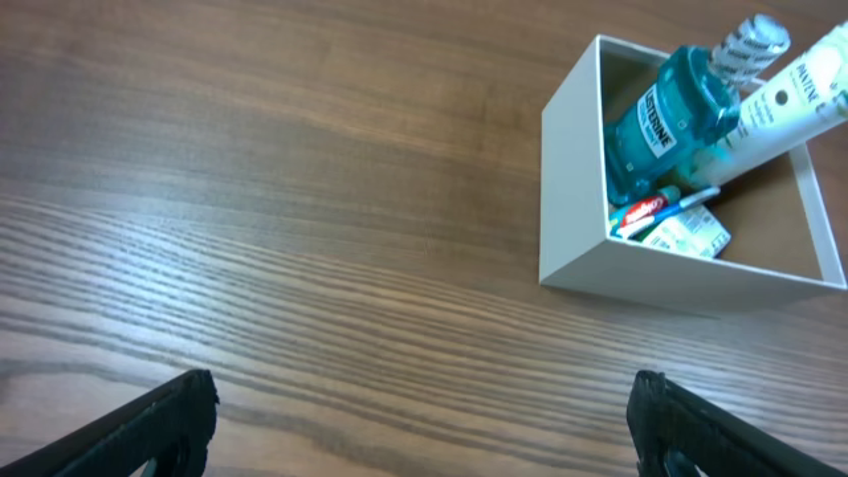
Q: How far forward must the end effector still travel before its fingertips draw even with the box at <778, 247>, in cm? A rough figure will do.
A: 24 cm ahead.
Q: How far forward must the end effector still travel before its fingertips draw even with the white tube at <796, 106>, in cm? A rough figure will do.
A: 25 cm ahead.
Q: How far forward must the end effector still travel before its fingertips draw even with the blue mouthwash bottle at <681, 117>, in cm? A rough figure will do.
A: 25 cm ahead.
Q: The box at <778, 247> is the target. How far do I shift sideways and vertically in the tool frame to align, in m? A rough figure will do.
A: Go 0.29 m right and 0.09 m down.
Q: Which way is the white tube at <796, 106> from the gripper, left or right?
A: That's right.
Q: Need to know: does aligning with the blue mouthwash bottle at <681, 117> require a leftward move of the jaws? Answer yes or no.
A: No.
